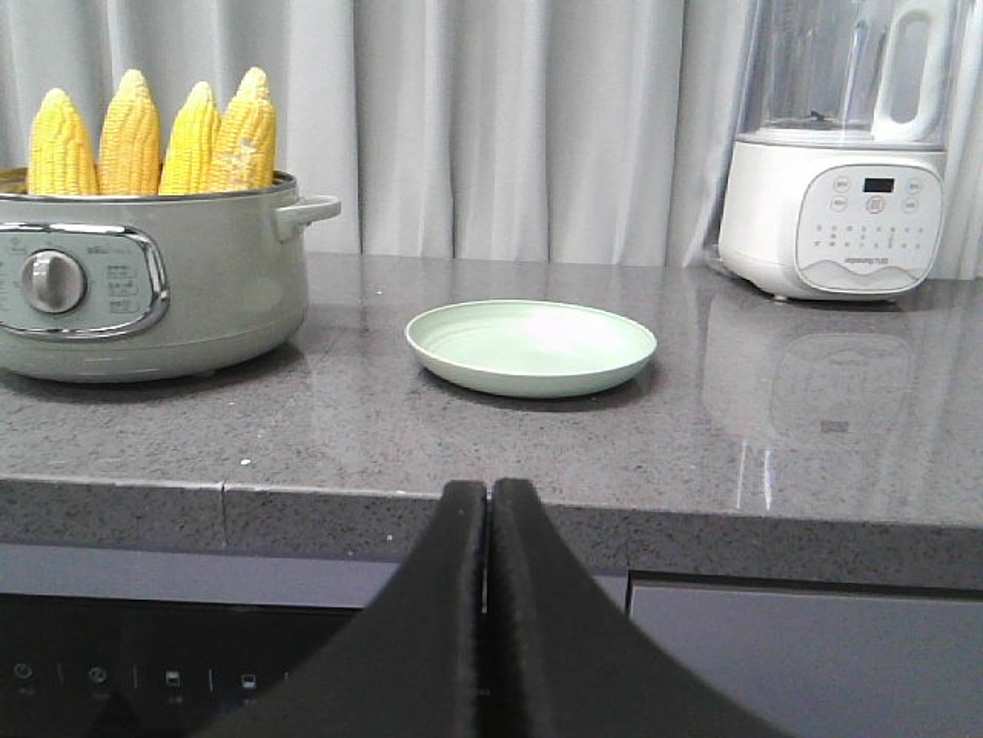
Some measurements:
<question>In image terms, is the pot left of the end effector?</question>
<answer>yes</answer>
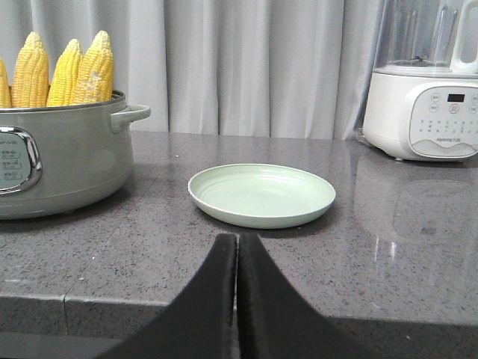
<question>In image terms, is the pot left of the end effector?</question>
<answer>yes</answer>
